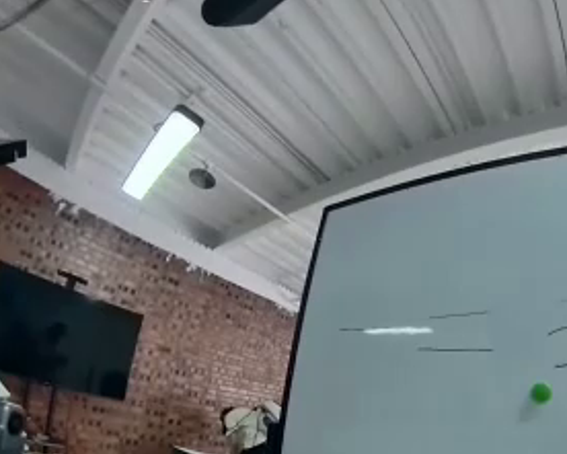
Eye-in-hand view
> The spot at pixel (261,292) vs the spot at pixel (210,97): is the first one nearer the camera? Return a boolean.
False
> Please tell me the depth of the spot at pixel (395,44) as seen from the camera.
Approximately 136 cm.
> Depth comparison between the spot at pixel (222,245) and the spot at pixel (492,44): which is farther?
The spot at pixel (222,245).
